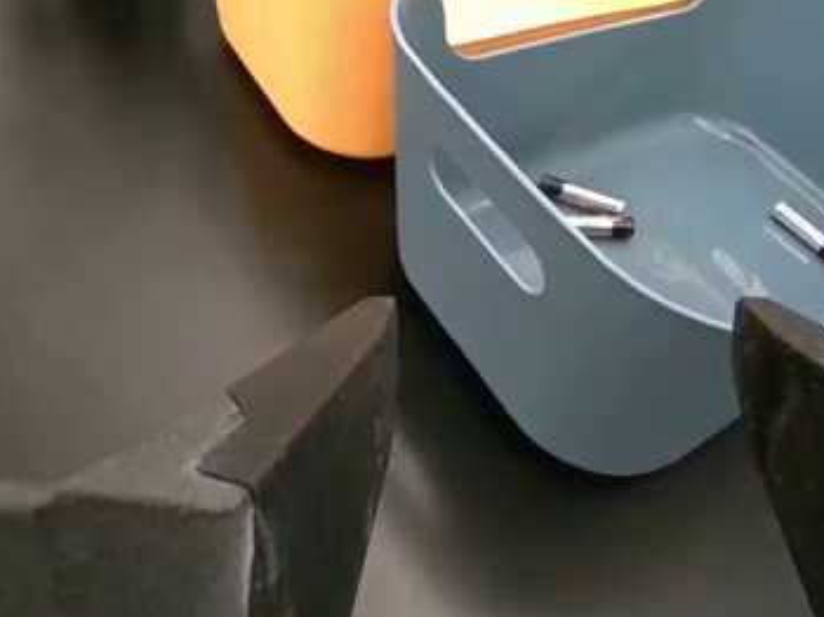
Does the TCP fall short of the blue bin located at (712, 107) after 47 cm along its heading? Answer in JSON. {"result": false}
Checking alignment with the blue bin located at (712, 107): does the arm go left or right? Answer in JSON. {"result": "right"}
